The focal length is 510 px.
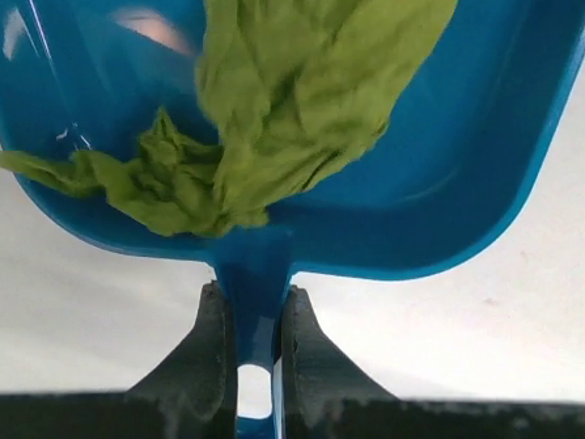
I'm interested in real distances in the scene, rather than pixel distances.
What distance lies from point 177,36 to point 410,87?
0.058 metres

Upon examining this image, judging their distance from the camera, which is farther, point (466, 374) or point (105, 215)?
point (466, 374)

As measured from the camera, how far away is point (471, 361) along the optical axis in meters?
0.216

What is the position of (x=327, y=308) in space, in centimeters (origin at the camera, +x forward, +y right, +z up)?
(19.9, 1.3, -3.5)

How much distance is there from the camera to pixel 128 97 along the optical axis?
132mm

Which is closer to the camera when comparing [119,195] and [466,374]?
[119,195]

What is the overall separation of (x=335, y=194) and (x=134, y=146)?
5.6 centimetres

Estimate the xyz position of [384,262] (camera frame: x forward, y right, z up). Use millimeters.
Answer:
(124, 22, -10)

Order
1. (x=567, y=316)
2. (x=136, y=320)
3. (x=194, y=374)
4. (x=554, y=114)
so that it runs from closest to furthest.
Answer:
(x=194, y=374) < (x=554, y=114) < (x=567, y=316) < (x=136, y=320)

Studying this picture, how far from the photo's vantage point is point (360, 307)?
7.70 inches

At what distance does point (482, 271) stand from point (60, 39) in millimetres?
144

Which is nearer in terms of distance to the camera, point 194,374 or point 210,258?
point 194,374

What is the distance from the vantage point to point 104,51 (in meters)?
0.125

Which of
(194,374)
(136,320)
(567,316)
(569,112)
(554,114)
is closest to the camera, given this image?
(194,374)

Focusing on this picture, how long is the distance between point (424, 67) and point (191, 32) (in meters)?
0.057

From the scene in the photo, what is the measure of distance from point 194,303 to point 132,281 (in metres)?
0.026

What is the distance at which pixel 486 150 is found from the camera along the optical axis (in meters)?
0.122

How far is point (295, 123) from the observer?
0.388 ft

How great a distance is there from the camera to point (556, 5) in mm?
103

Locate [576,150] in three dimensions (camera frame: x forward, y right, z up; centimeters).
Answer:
(13.5, 7.3, 1.8)

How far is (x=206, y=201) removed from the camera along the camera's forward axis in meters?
0.130

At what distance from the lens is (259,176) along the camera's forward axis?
0.126m

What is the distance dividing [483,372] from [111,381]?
7.45 inches
